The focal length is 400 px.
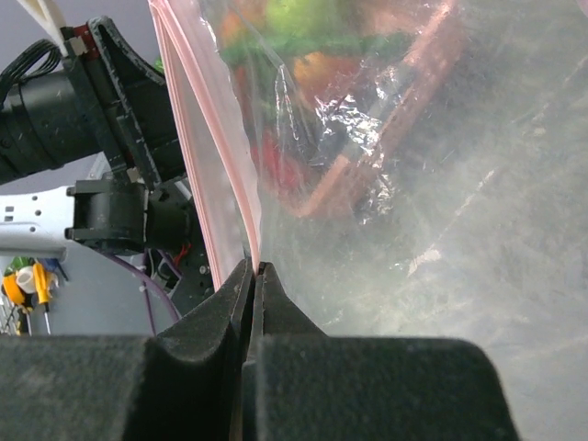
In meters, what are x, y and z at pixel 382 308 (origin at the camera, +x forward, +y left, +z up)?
(0.367, -0.080, -0.080)

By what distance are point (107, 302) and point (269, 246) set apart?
342mm

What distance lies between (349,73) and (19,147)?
300mm

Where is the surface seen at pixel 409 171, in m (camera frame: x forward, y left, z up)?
(0.369, -0.104, 0.045)

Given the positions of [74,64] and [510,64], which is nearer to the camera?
[74,64]

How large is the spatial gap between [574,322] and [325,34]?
0.332 m

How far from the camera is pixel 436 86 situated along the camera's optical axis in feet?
1.192

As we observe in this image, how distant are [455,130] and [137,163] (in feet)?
0.863

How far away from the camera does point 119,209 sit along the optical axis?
0.421m

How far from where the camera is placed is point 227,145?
13.8 cm

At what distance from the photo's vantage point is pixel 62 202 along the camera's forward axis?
409 millimetres

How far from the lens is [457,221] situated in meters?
0.339

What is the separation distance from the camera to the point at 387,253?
0.371 meters

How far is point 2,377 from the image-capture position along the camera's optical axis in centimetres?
3.0

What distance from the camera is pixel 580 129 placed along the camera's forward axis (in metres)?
0.298

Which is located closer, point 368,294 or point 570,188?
point 570,188

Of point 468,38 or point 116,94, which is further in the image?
point 468,38

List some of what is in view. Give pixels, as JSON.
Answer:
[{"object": "crinkly clear bag", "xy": [472, 183]}]
